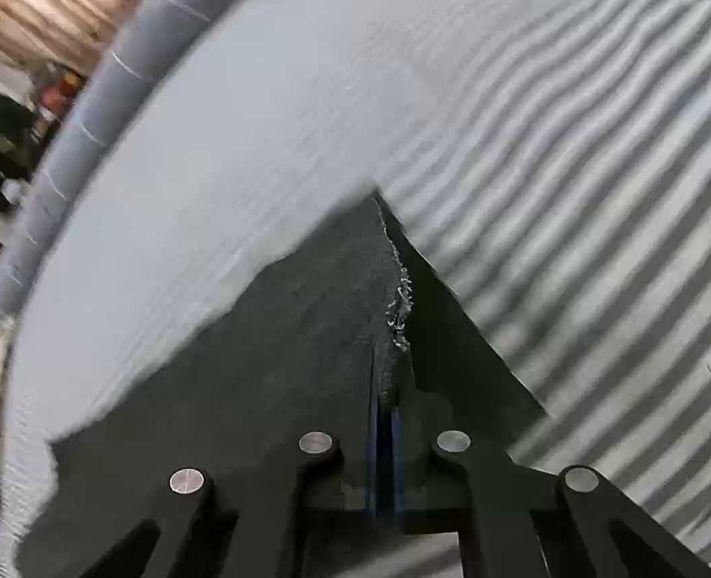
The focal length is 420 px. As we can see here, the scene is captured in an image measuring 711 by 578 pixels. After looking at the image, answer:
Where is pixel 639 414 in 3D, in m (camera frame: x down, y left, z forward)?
(0.043, -0.091, 0.108)

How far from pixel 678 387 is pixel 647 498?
0.04 metres

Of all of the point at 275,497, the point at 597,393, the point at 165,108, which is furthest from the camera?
the point at 165,108

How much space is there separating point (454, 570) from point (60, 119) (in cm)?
309.4

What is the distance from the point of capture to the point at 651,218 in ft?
0.41

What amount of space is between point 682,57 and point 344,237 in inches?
7.91

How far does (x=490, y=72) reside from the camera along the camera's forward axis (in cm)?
20.1

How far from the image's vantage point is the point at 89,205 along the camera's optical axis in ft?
2.52

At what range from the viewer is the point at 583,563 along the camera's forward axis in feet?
0.16

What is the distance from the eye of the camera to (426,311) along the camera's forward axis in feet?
0.56

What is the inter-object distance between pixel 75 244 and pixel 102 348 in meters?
0.47

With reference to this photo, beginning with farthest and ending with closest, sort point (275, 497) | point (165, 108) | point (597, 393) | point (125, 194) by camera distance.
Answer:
point (165, 108) > point (125, 194) > point (597, 393) > point (275, 497)

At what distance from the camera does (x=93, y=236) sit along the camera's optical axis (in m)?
0.61

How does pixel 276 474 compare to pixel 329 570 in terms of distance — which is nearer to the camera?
pixel 276 474

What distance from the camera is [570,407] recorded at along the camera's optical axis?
0.407ft

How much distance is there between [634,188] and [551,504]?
127mm

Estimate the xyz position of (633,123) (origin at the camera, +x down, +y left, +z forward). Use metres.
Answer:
(-0.069, -0.120, 0.140)

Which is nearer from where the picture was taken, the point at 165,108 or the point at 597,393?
the point at 597,393

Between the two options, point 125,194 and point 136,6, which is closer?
point 125,194

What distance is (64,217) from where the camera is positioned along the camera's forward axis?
0.94 m

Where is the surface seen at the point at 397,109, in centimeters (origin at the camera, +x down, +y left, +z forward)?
(-10.9, -2.5, 23.6)

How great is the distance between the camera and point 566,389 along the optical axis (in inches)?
5.00

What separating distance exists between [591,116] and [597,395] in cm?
12.1
